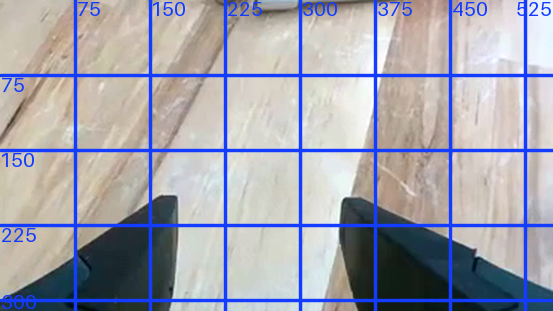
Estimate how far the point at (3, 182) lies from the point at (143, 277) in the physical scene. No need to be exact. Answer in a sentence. The segment joining the point at (143, 277) and the point at (3, 182) has a length of 128 millimeters.
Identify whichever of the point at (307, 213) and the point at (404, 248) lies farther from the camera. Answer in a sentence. Checking the point at (307, 213) against the point at (404, 248), the farther from the camera turns out to be the point at (307, 213).
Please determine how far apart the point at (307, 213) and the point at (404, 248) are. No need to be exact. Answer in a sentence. A string stretched from the point at (307, 213) to the point at (404, 248) would measure 91 millimeters.
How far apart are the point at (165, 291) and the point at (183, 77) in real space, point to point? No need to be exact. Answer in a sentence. A straight line from the point at (165, 291) to the point at (183, 77) would be 128 millimeters long.
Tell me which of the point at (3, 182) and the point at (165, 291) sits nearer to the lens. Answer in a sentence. The point at (3, 182) and the point at (165, 291) differ in depth, and the closer of them is the point at (165, 291).
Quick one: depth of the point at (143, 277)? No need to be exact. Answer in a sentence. In camera coordinates, the point at (143, 277) has a depth of 75 millimeters.
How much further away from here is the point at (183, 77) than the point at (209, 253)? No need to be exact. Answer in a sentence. Behind the point at (209, 253), at a greater camera distance, sits the point at (183, 77), by 42 millimeters.
